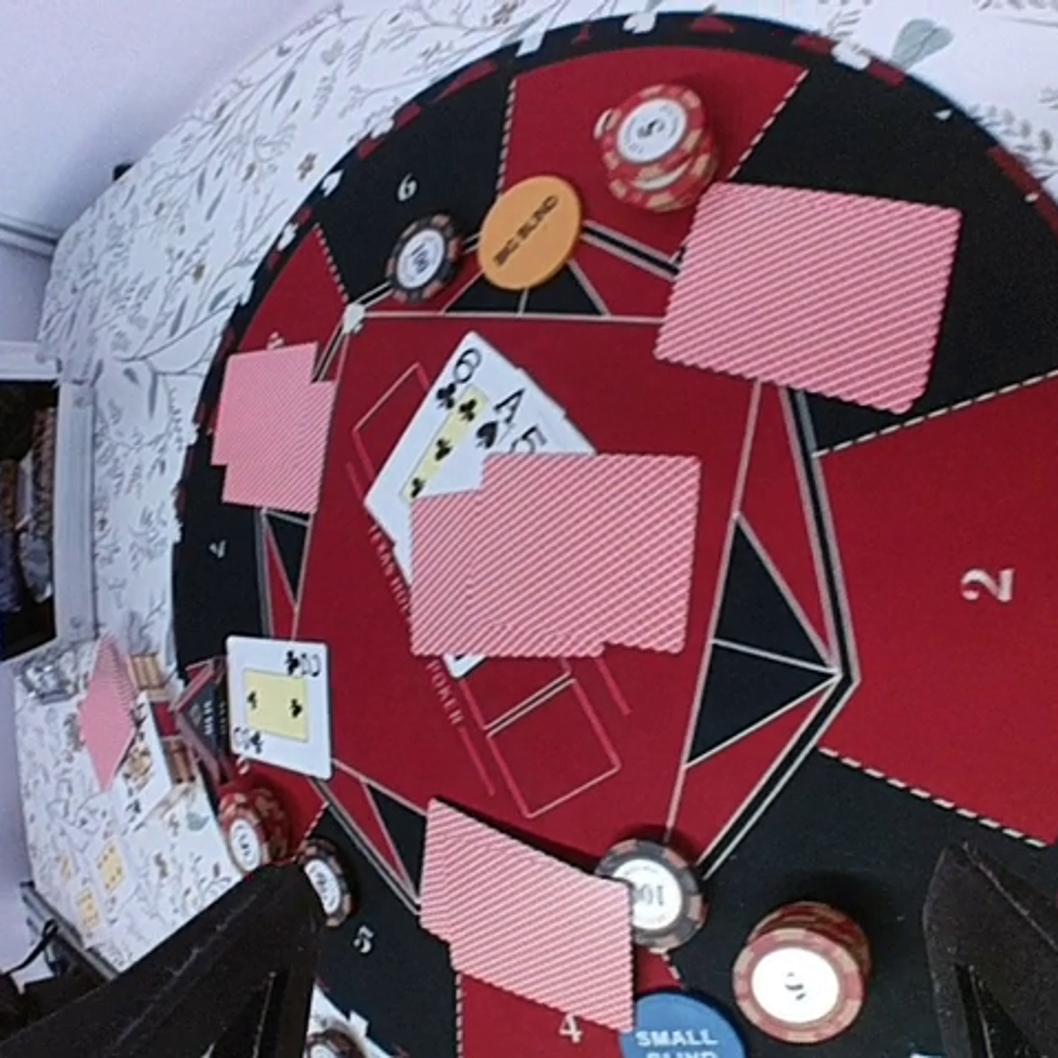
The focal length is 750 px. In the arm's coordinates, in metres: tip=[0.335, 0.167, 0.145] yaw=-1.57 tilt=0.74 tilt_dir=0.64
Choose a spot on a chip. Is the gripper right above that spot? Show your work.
Chip: pixel (666, 904)
Spot straight below the gripper: (837, 749)
Error right in the picture ≈ -0.055 m
Error up in the picture ≈ -0.055 m
Picture right, in the arm's axes = (cos(yaw), sin(yaw)) = (cos(-1.57), sin(-1.57)) = (0.001, -1.000)
Picture up, in the arm's axes = (-sin(yaw), cos(yaw)) = (1.000, 0.001)
Move = error right · picture right + error up · picture up = -0.055 · (0.001, -1.000) + (-0.055) · (1.000, 0.001) = (-0.055, 0.055) m
New position = tip + move = (0.335, 0.167) + (-0.055, 0.055) = (0.280, 0.222) m
Length of the move = √((-0.055)² + 0.055²) = 0.078 m
Lined up (within 0.02 m)? 0.078 ≥ 0.02, so no
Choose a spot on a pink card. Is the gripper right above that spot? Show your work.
Pink card: pixel (814, 292)
Spot straight below the gripper: (837, 749)
Error right in the picture ≈ 0.002 m
Error up in the picture ≈ 0.140 m
Picture right, in the arm's axes = (cos(yaw), sin(yaw)) = (cos(-1.57), sin(-1.57)) = (0.001, -1.000)
Picture up, in the arm's axes = (-sin(yaw), cos(yaw)) = (1.000, 0.001)
Move = error right · picture right + error up · picture up = 0.002 · (0.001, -1.000) + 0.140 · (1.000, 0.001) = (0.140, -0.002) m
New position = tip + move = (0.335, 0.167) + (0.140, -0.002) = (0.475, 0.165) m
Length of the move = √(0.140² + (-0.002)²) = 0.140 m
Lined up (within 0.02 m)? 0.140 ≥ 0.02, so no
